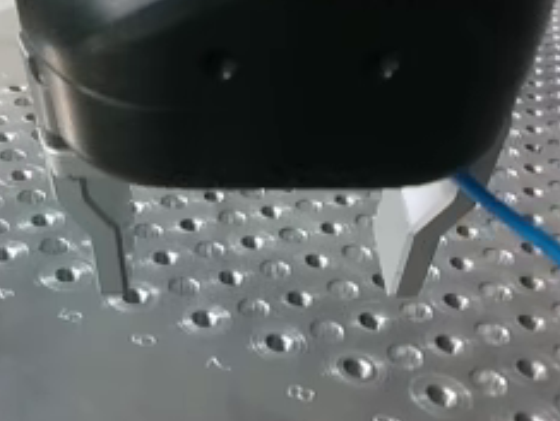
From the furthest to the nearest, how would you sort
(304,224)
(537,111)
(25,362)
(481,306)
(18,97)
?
(537,111) → (18,97) → (304,224) → (481,306) → (25,362)

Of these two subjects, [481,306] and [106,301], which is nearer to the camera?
[106,301]

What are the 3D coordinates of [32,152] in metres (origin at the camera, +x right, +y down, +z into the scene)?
(-0.085, -0.020, 0.247)

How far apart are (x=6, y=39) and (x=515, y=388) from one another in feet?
0.88

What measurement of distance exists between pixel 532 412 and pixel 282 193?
106 millimetres

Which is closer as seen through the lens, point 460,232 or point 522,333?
point 522,333

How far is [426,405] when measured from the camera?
0.562 feet

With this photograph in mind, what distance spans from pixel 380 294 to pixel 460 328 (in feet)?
0.07

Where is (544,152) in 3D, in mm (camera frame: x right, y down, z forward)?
(104, -23, 305)

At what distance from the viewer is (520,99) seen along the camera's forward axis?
35.1 cm

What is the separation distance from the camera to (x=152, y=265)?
20.2 centimetres

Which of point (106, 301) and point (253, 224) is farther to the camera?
point (253, 224)

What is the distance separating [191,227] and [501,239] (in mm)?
99

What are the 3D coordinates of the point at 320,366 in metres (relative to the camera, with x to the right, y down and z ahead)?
(0.010, 0.038, 0.177)

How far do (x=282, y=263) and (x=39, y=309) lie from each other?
7.1 centimetres

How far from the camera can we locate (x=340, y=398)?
6.65 inches

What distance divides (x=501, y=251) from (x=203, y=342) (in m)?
0.11

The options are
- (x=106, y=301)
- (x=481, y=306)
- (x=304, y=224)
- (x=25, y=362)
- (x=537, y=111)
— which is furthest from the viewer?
(x=537, y=111)

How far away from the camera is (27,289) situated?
0.604ft

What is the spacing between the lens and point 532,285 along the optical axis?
225 mm

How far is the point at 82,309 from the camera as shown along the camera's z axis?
0.18 metres

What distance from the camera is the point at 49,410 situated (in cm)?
15.1

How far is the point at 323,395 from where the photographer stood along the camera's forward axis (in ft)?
0.55
